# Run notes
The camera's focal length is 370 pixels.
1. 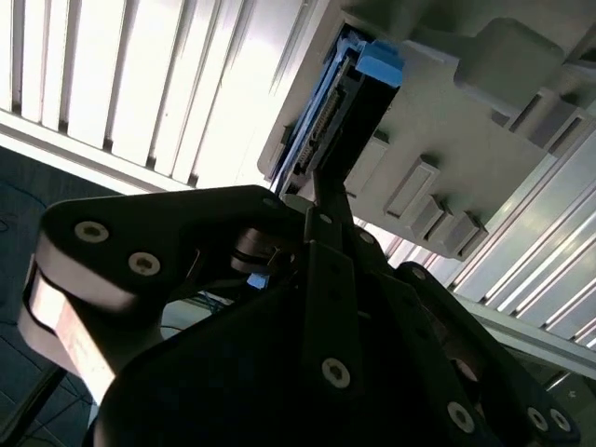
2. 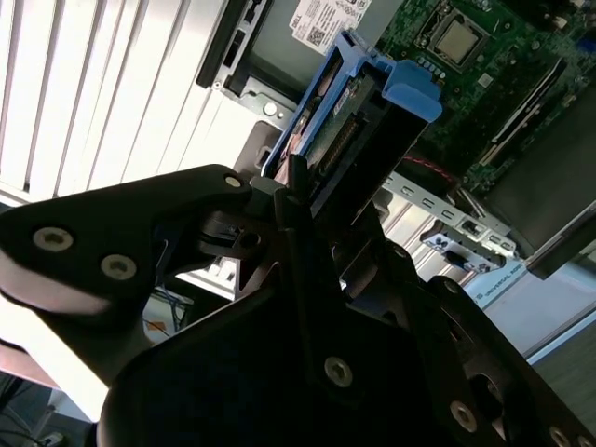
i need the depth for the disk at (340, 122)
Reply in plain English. The distance between the lens and the disk at (340, 122) is 14.0 cm.
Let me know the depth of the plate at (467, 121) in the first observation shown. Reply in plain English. Measured from the camera, the plate at (467, 121) in the first observation shown is 28.3 cm away.
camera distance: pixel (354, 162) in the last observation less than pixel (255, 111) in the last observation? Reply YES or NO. YES
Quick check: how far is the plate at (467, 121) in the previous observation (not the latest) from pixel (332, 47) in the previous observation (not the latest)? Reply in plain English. Measured in 3D, the distance from the plate at (467, 121) in the previous observation (not the latest) to pixel (332, 47) in the previous observation (not the latest) is 12.5 cm.
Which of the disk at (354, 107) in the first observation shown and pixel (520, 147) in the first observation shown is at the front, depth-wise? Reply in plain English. Of the disk at (354, 107) in the first observation shown and pixel (520, 147) in the first observation shown, the camera is closer to the disk at (354, 107) in the first observation shown.
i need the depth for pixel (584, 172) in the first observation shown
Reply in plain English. From the lens, pixel (584, 172) in the first observation shown is about 30.4 cm away.
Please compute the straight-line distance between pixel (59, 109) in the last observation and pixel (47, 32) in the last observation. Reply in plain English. Taking depth into account, pixel (59, 109) in the last observation and pixel (47, 32) in the last observation are 8.8 cm apart.
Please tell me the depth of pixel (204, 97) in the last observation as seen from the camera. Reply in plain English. Pixel (204, 97) in the last observation sits 44.3 cm from the camera.
